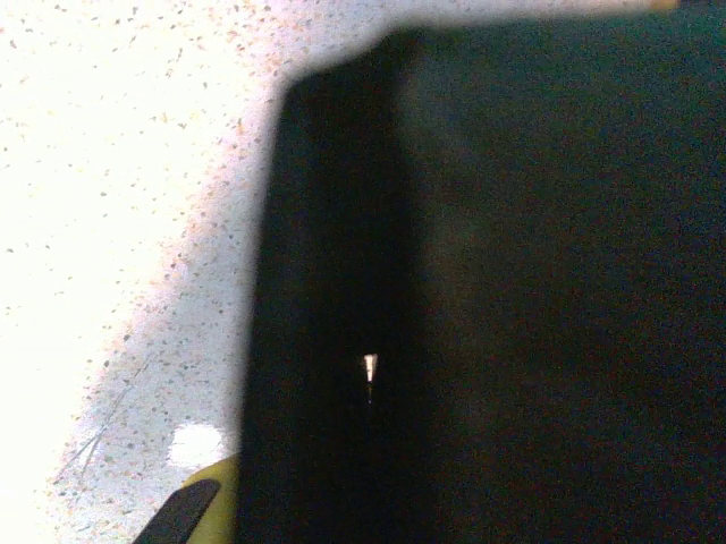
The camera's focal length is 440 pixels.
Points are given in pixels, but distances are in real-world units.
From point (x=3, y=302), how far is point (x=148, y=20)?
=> 16.8 cm
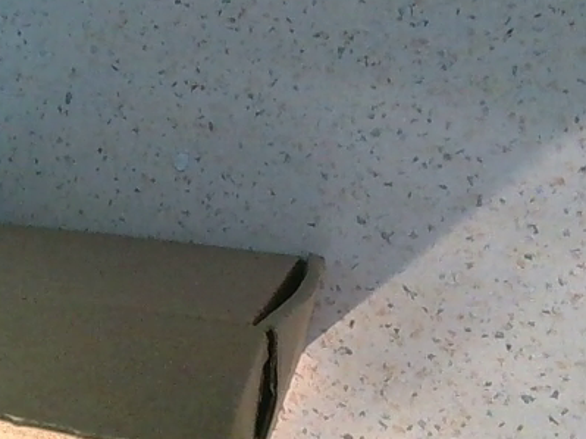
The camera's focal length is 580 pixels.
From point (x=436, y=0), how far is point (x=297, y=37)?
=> 5.5 cm
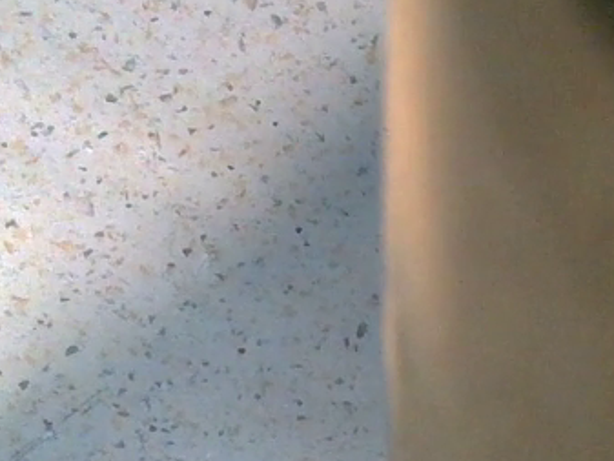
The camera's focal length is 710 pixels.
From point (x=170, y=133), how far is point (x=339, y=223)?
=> 6.1 cm
